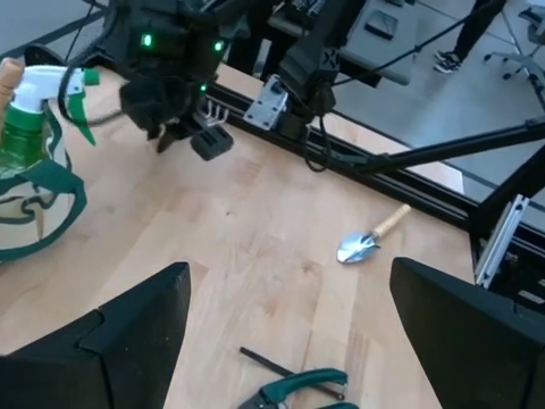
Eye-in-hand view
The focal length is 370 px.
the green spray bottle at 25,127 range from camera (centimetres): 30.7
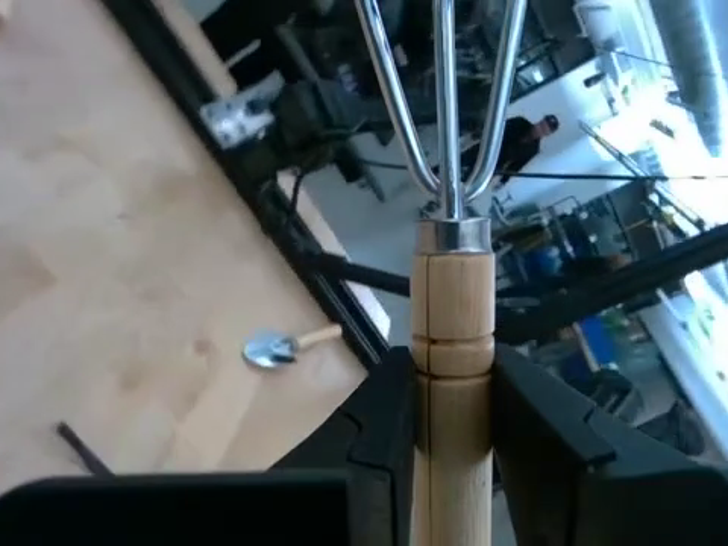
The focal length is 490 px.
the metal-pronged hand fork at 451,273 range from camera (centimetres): 9.4
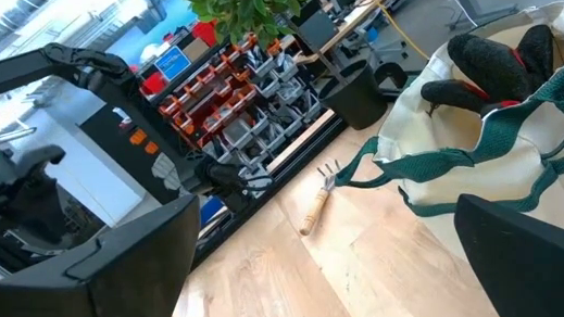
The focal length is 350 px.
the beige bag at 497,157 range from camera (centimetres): 19.9
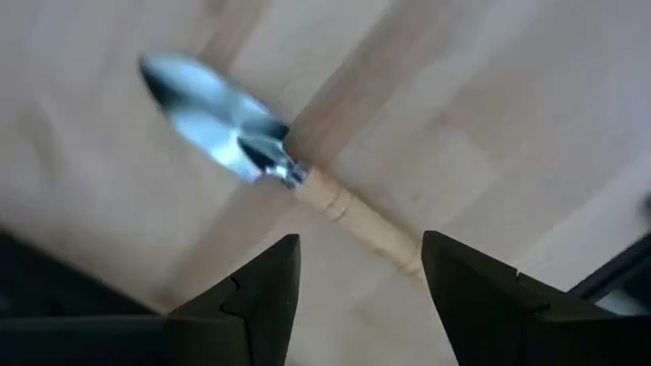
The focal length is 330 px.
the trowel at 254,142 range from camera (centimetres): 15.2
